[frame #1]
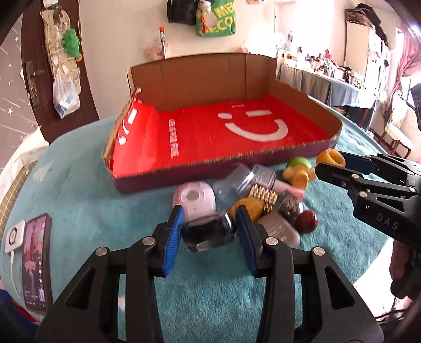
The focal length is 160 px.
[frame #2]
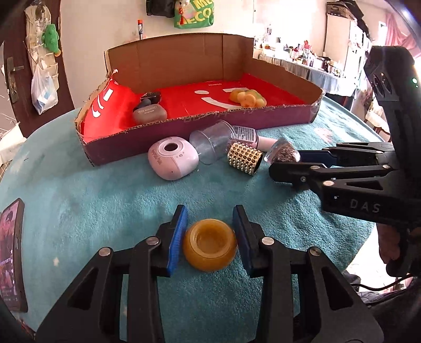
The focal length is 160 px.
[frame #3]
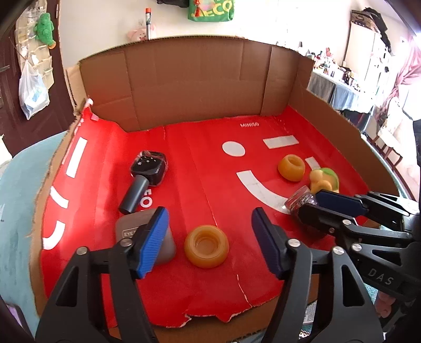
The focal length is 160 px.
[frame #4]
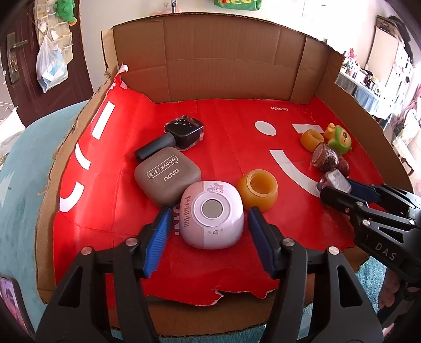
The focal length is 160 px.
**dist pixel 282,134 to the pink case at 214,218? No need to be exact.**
0.16 meters

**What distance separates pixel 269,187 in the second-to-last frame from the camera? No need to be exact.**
0.18 meters

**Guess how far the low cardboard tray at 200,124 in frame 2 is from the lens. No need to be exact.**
0.17 meters

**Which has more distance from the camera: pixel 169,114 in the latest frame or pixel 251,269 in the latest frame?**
pixel 169,114 in the latest frame

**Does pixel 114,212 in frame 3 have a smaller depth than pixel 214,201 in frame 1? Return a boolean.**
true

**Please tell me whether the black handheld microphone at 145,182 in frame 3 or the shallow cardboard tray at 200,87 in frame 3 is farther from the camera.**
the shallow cardboard tray

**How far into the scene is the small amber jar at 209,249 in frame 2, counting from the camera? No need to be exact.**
0.10 meters

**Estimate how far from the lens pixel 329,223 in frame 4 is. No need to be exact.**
0.12 meters

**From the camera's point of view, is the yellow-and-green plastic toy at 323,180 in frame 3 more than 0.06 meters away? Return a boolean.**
true

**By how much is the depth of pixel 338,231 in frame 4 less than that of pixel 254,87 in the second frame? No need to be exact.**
0.24 meters

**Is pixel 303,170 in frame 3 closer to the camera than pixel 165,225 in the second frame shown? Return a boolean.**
false

